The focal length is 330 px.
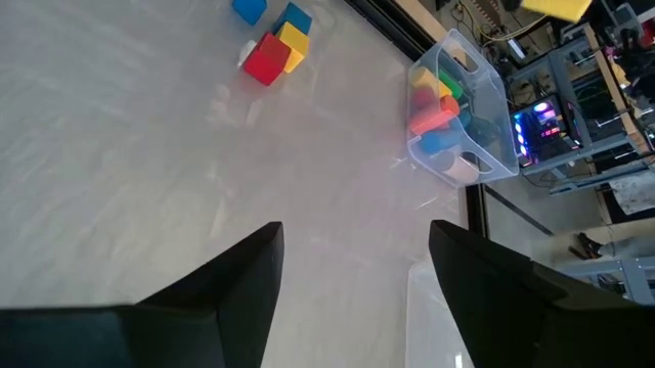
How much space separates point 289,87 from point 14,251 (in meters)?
0.254

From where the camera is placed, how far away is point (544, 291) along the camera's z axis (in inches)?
2.38

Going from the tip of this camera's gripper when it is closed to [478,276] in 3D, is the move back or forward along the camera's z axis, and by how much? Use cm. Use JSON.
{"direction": "back", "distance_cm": 3.1}

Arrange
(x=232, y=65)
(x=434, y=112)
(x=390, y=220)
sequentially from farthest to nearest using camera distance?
(x=434, y=112) > (x=390, y=220) > (x=232, y=65)

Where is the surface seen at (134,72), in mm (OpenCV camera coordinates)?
(-146, -85, 249)

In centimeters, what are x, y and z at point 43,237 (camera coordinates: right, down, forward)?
(-15.9, 3.0, 18.4)

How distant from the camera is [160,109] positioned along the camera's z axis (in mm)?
251

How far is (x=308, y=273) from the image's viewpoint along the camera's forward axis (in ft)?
0.926

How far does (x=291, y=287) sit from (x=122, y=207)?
0.137 m

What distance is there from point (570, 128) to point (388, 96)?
2.895 meters

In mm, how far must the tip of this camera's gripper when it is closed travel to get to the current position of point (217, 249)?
163

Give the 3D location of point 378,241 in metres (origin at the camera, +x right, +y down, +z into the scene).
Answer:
(0.055, 0.061, 0.347)

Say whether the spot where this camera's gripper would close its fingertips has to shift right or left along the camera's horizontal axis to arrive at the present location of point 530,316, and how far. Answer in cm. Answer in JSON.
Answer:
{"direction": "right", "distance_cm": 2.8}

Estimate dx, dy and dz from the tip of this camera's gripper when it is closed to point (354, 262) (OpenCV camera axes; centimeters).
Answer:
(1.7, 5.7, 20.9)

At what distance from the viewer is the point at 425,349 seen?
1.098 ft

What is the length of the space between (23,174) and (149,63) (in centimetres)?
11.9

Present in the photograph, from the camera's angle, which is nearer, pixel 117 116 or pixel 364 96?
pixel 117 116

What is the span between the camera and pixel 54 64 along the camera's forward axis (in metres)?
0.217

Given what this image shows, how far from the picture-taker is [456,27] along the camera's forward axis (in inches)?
126.45

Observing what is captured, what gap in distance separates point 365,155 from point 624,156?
3.688m

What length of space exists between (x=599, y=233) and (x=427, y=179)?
188.43 inches

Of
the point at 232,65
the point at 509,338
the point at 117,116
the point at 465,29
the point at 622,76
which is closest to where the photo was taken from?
the point at 509,338

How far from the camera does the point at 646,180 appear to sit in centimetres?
408.8

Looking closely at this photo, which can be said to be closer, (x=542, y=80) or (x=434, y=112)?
(x=434, y=112)

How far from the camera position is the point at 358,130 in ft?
1.283

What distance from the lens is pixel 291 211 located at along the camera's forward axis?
29.4cm

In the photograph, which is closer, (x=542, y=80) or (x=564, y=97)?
(x=564, y=97)
